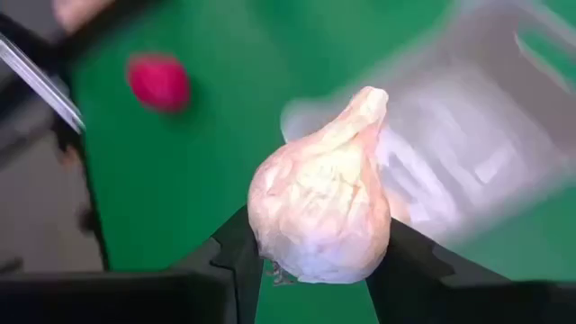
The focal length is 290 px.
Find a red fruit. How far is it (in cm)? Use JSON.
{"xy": [158, 82], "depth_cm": 33.1}
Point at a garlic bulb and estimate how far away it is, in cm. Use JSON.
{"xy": [319, 210], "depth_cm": 7.3}
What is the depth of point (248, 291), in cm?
6.9
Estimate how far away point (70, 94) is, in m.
0.46
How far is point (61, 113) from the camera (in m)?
0.44
